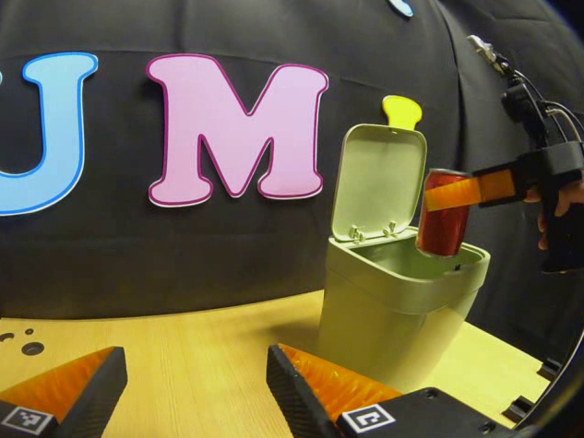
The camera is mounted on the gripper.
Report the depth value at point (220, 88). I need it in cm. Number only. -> 46.3
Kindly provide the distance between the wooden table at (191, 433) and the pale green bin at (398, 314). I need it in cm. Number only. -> 33.5
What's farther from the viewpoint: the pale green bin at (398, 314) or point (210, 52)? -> point (210, 52)
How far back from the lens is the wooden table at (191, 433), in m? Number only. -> 0.303
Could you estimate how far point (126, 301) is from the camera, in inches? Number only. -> 20.6
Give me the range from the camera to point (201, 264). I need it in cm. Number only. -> 56.9
